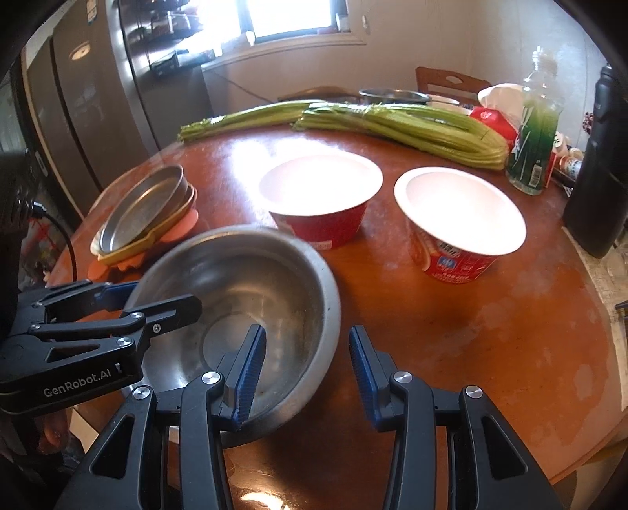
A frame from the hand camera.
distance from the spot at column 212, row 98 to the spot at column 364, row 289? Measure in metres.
Straight line: 1.529 metres.
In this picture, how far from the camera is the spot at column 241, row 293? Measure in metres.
About 0.181 metres from the camera.
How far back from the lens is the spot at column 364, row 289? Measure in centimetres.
Depth: 17.6 centimetres.
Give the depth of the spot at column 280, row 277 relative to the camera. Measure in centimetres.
I'd say 16.7 centimetres.
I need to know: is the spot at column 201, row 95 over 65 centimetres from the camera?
yep
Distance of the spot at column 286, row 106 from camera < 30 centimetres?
nope
